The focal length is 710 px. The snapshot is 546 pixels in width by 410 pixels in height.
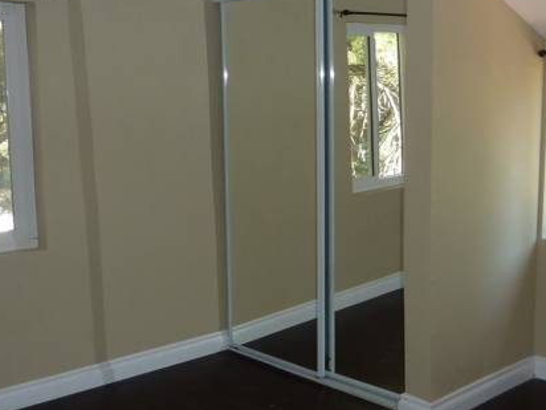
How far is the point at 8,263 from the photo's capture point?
3.48 metres

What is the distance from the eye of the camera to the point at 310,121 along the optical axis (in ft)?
12.4

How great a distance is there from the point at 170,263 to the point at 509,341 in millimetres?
1909

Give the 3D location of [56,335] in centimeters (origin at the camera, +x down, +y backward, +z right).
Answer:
(66, -368, -111)

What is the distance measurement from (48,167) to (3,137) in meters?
0.26

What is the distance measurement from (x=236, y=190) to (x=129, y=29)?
3.69 feet

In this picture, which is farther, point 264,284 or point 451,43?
point 264,284

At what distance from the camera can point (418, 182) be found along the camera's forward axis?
323cm

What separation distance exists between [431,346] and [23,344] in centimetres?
199

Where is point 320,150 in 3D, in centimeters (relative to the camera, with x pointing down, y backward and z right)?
(-29, -371, 25)

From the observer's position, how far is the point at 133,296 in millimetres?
3952

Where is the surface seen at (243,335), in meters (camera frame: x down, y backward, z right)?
(0.79, -4.35, -0.18)

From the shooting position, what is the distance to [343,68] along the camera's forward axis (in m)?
3.61

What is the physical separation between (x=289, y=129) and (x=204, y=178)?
2.08 feet

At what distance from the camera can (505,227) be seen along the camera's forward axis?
3640mm

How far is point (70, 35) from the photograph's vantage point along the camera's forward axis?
11.7ft

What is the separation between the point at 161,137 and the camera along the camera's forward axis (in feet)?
13.0

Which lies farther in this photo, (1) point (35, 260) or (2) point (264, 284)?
(2) point (264, 284)

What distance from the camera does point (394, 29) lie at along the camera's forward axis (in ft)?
10.9

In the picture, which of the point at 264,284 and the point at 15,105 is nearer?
the point at 15,105

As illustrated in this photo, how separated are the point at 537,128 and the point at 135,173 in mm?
2194
